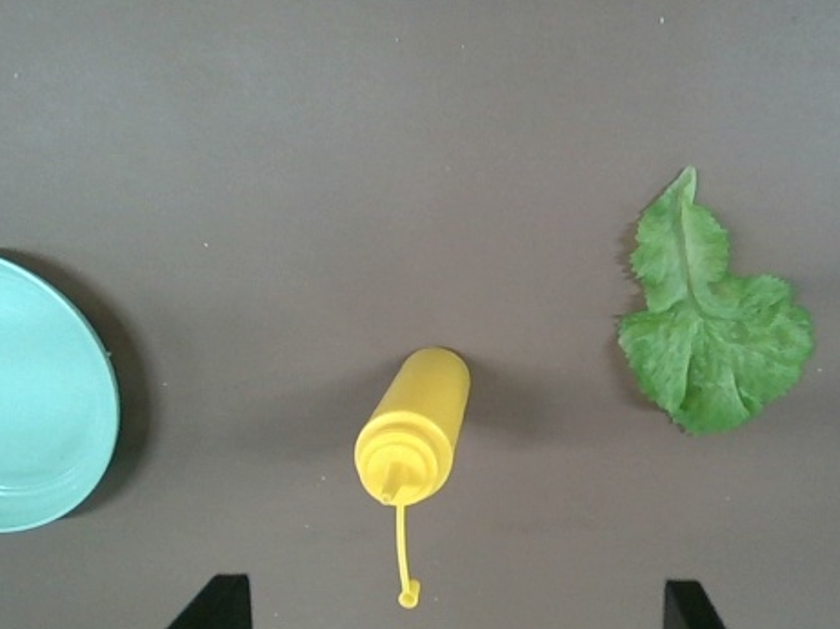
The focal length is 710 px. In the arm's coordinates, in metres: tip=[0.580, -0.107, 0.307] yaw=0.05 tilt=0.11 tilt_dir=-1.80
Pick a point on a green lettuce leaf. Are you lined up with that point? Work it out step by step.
Green lettuce leaf: pixel (717, 346)
Where the gripper would land: (502, 327)
Gap right in the picture ≈ 0.140 m
Gap up in the picture ≈ -0.011 m
Picture right, in the arm's axes = (cos(yaw), sin(yaw)) = (cos(0.05), sin(0.05)) = (0.999, 0.050)
Picture up, in the arm's axes = (-sin(yaw), cos(yaw)) = (-0.050, 0.999)
Move = gap right · picture right + gap up · picture up = 0.140 · (0.999, 0.050) + (-0.011) · (-0.050, 0.999) = (0.140, -0.004) m
New position = tip + move = (0.580, -0.107) + (0.140, -0.004) = (0.720, -0.111) m
Length of the move = √(0.140² + (-0.004)²) = 0.140 m
Lined up (within 0.02 m)? 0.140 ≥ 0.02, so no
